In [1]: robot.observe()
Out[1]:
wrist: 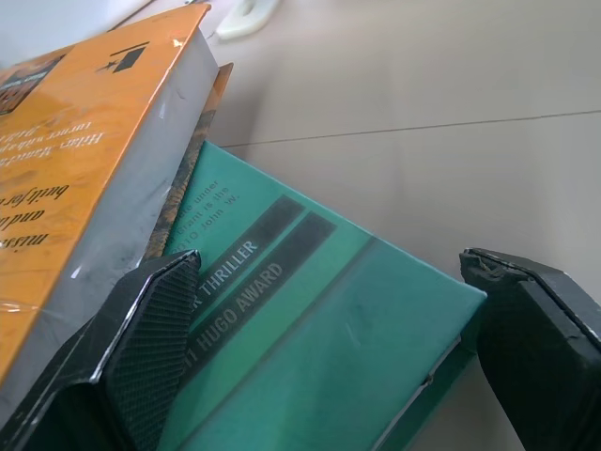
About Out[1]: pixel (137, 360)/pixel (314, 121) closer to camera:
Pixel (137, 360)
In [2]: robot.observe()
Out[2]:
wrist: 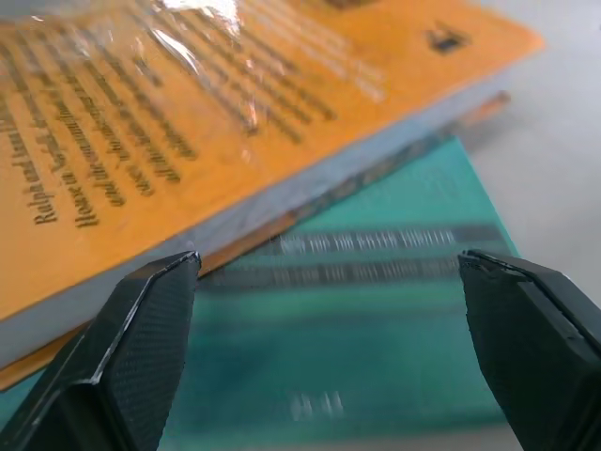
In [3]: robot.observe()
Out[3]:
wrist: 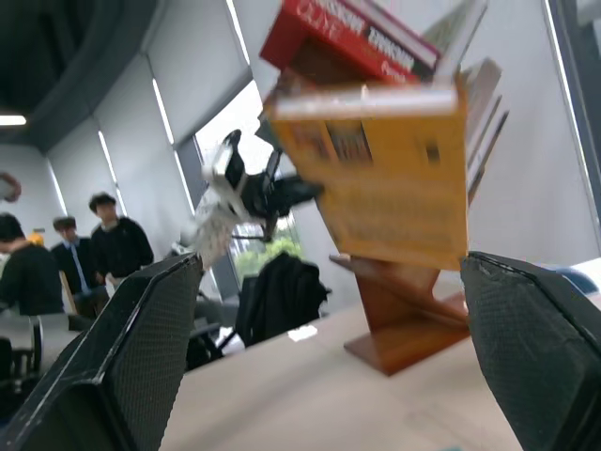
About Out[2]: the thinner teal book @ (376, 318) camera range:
10.8cm
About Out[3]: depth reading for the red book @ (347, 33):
48.2cm
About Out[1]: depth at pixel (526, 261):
7.7cm
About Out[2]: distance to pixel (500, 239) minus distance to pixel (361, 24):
-4.2cm
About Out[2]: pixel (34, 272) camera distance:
9.2cm
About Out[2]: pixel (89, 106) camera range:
13.4cm
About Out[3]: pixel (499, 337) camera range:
8.2cm
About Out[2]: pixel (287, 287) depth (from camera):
11.6cm
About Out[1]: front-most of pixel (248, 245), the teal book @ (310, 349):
The teal book @ (310, 349)
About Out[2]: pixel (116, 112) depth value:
13.2cm
